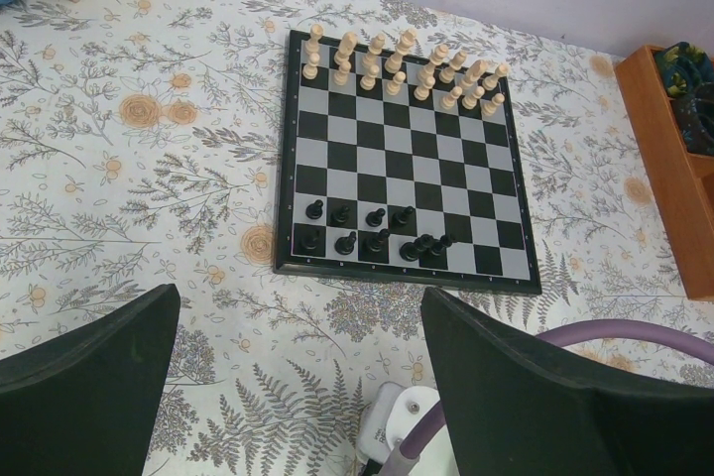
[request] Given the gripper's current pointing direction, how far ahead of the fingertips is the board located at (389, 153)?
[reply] 28.4 cm
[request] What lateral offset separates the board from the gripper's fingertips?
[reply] 8.7 cm to the right
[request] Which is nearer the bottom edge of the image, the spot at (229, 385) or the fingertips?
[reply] the spot at (229, 385)
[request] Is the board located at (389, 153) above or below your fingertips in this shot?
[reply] above
